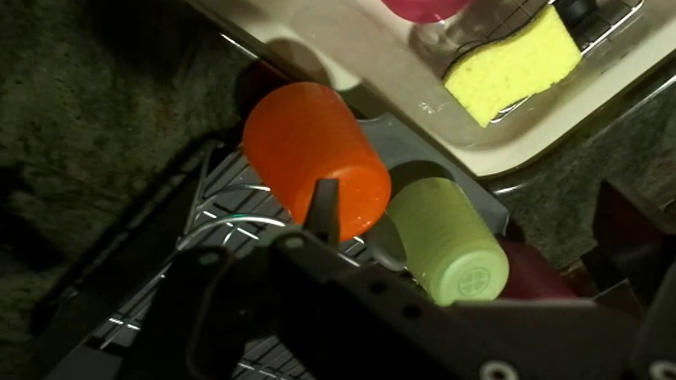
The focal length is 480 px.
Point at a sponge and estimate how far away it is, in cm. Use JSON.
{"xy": [506, 70], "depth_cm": 44.0}
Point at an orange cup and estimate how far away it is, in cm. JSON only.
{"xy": [307, 145], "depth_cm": 26.2}
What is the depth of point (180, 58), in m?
0.347
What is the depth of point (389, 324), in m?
0.082
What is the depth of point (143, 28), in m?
0.332
